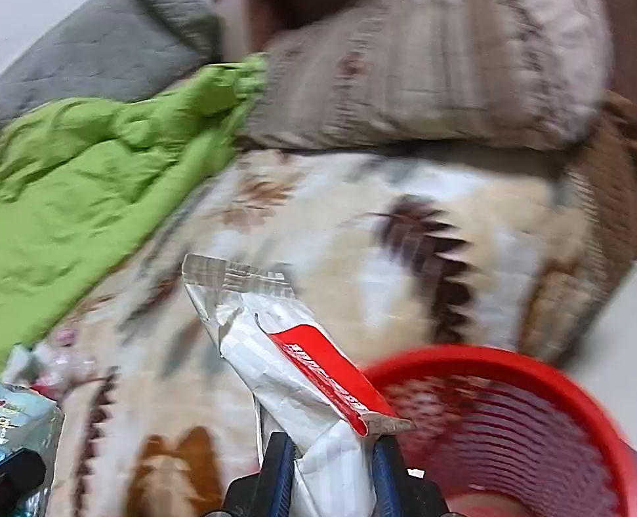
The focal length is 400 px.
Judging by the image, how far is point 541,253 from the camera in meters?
0.306

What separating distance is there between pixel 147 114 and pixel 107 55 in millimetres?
285

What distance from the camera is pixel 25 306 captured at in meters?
0.678

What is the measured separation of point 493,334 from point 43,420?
1.029 feet

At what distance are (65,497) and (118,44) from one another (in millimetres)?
990

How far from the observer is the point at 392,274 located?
0.983 ft

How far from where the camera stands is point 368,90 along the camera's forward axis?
0.427m

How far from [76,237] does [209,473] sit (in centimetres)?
67.5

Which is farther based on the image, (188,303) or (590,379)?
(590,379)

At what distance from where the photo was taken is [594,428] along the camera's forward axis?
0.477 ft

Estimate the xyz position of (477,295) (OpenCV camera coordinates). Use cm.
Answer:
(12.0, 2.5, 28.8)

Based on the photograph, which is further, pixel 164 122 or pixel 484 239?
pixel 164 122

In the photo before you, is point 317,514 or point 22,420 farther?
point 22,420

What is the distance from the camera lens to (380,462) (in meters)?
0.099

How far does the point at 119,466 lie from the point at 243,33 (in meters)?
0.914

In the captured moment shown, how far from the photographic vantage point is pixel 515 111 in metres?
0.277

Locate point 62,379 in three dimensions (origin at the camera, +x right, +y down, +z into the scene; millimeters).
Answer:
(-326, 136, 419)

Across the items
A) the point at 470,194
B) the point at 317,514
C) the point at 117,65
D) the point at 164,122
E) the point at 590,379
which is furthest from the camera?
the point at 117,65

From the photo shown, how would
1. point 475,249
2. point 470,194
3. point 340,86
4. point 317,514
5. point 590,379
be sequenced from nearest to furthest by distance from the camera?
point 317,514, point 475,249, point 470,194, point 340,86, point 590,379

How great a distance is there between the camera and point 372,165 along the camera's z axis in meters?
0.430

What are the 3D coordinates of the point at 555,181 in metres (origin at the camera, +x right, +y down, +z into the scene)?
(0.204, -0.077, 0.307)

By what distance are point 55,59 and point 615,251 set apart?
46.43 inches

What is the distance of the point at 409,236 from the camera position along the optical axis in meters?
0.318
